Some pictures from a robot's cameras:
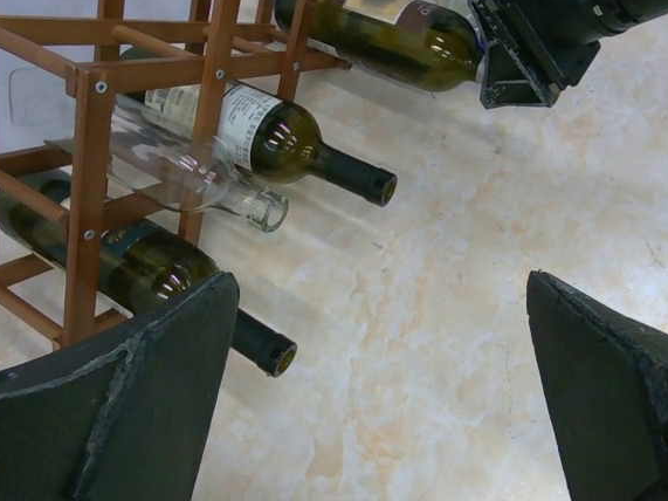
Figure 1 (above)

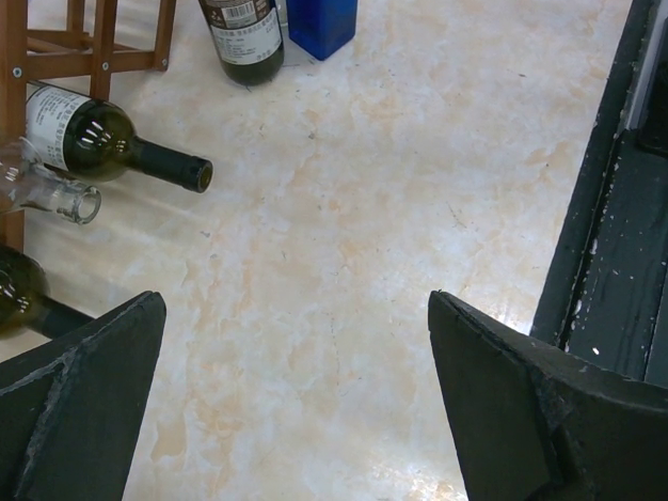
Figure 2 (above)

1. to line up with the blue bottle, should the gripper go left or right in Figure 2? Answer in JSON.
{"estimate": "right"}
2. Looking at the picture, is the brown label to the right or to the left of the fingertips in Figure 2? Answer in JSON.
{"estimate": "left"}
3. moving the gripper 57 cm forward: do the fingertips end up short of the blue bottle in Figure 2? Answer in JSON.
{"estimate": false}
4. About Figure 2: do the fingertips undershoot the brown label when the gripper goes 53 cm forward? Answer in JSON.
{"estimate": false}
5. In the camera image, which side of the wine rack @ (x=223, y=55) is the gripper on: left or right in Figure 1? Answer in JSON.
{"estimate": "right"}
